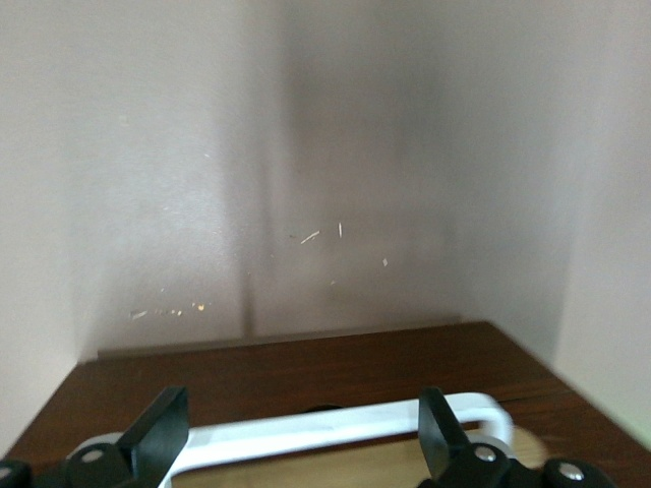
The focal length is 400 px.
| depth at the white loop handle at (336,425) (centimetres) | 19.3 |
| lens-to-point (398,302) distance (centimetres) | 33.5 |
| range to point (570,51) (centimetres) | 30.3 |
